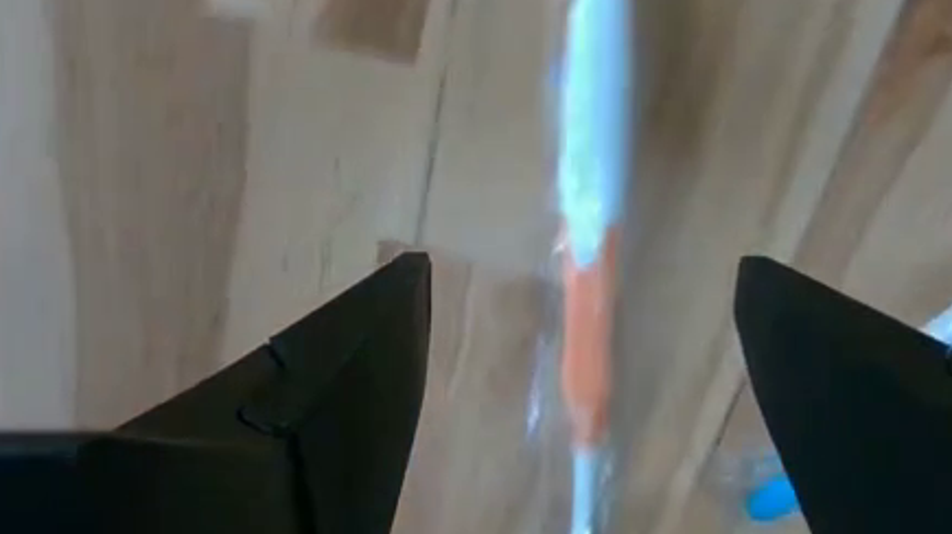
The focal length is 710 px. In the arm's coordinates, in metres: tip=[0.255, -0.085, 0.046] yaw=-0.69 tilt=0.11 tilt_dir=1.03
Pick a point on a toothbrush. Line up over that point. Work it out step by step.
Toothbrush: at (594, 103)
Spot straight below the gripper: (570, 212)
Gap right in the picture ≈ 0.004 m
Gap up in the picture ≈ 0.024 m
Picture right, in the arm's axes = (cos(yaw), sin(yaw)) = (cos(-0.69), sin(-0.69)) = (0.771, -0.637)
Picture up, in the arm's axes = (-sin(yaw), cos(yaw)) = (0.637, 0.771)
Move = gap right × picture right + gap up × picture up = 0.004 × (0.771, -0.637) + 0.024 × (0.637, 0.771) = (0.018, 0.016) m
Goal = tip + move = (0.255, -0.085) + (0.018, 0.016) = (0.273, -0.069) m
Distance to move = √(0.018² + 0.016²) = 0.024 m
Lined up before moving (within 0.02 m)? 0.024 ≥ 0.02, so no
